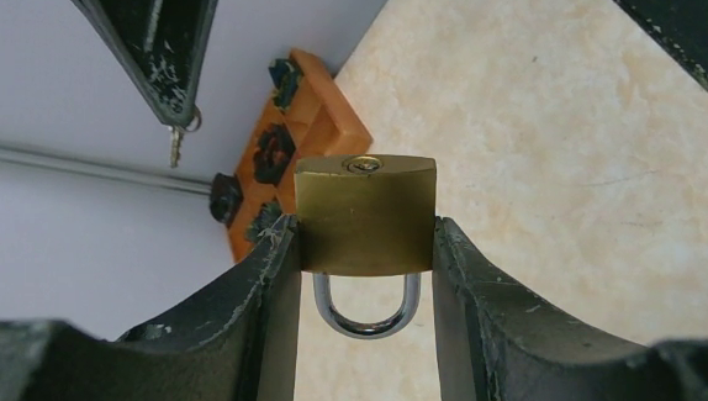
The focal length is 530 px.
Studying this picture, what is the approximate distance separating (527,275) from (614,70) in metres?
0.195

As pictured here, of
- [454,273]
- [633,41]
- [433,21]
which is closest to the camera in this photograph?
[454,273]

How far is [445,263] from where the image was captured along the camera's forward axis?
0.115m

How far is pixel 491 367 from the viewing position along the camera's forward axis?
2.86 inches

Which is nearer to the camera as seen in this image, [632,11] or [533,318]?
[533,318]

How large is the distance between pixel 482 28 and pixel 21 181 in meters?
0.751

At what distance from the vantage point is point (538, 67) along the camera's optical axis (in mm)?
507

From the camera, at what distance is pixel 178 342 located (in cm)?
6.8

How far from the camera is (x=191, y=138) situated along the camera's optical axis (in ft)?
3.145

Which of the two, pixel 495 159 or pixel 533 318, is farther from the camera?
pixel 495 159

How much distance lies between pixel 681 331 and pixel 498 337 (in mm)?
374

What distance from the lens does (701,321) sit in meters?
0.363

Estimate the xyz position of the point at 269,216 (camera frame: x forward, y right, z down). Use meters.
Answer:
(0.811, -0.127, 0.023)

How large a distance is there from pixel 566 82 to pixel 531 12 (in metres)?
0.095

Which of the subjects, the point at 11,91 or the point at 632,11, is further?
the point at 11,91

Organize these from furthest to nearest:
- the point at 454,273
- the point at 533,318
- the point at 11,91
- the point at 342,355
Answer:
the point at 11,91, the point at 342,355, the point at 454,273, the point at 533,318

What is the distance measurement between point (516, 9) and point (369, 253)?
484 millimetres

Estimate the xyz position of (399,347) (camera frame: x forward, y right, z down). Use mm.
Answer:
(619, 52, 166)

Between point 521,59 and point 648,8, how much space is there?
5.15 inches

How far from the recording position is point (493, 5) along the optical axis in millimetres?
567

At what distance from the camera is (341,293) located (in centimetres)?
73.1

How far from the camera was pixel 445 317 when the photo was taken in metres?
0.111

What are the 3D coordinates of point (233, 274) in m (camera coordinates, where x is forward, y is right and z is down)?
(0.104, -0.023, 0.014)
